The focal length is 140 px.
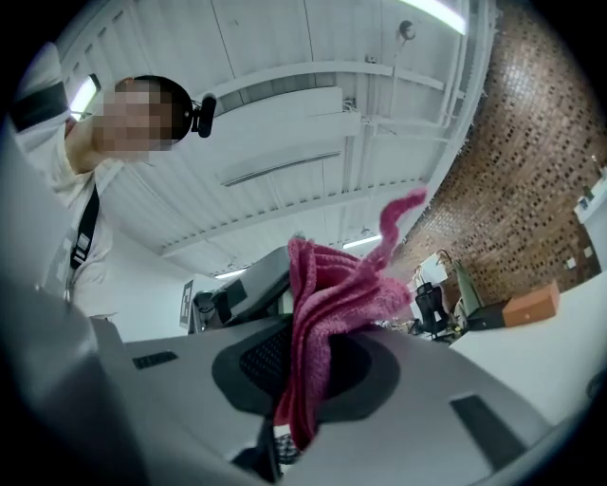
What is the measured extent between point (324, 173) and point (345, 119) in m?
0.90

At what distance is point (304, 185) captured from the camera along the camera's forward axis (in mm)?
2065

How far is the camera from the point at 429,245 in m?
2.50

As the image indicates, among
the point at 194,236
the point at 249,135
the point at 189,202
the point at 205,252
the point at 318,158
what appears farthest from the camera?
the point at 205,252

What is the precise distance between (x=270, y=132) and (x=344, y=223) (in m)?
2.42

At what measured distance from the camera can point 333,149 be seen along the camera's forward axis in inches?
54.52

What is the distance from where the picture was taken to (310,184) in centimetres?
207.7

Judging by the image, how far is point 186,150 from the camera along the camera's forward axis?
1176 millimetres

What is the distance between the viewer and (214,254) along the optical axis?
10.050 ft

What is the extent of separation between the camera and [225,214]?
217.1cm

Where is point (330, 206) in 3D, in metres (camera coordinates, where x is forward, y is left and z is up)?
(2.286, -0.388, 0.605)

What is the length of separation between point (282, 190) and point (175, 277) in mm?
3310

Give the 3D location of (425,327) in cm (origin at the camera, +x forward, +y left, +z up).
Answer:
(172.4, -192.3, -135.9)

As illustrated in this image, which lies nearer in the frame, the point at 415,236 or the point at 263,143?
the point at 263,143

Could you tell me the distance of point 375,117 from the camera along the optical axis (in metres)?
1.17

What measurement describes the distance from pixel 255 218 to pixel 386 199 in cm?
256.9

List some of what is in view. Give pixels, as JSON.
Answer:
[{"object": "cloth", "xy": [332, 290]}]

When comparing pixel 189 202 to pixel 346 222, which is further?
pixel 346 222
